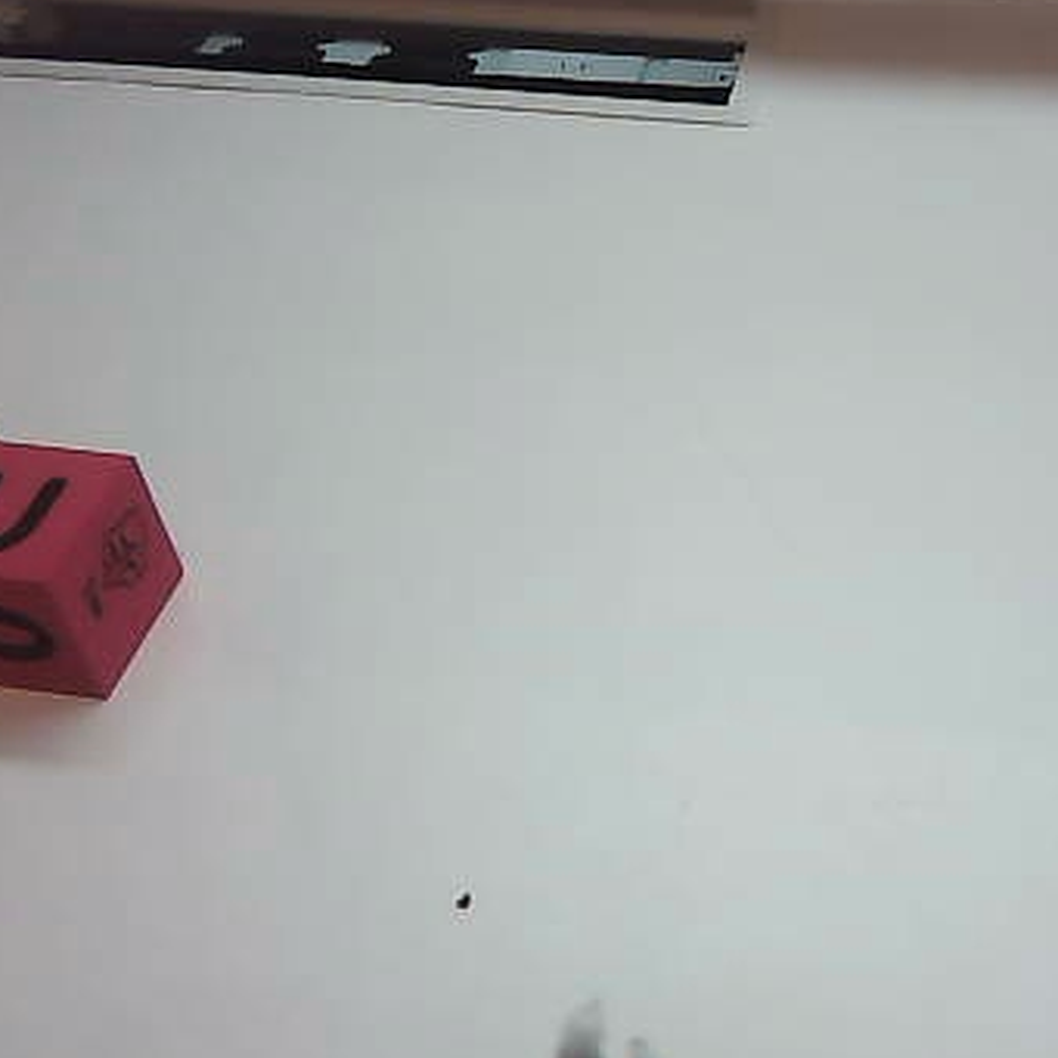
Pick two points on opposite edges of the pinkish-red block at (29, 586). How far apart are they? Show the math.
Real size ≈ 7.0 cm
Endpoints: (17, 687), (47, 447)
Size in the image = √((47 − 17)² + (687 − 447)²) = 242 px
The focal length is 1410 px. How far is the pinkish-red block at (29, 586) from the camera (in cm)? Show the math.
Depth = focal length × real size ÷ size in the image = 1410 × 7.0 ÷ 242 = 40.8 cm
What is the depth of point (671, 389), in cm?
50.5
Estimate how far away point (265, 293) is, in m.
0.547
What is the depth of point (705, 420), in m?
0.493
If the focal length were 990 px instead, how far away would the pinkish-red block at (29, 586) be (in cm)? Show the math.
Depth = focal length × real size ÷ size in the image = 990 × 7.0 ÷ 242 = 28.6 cm
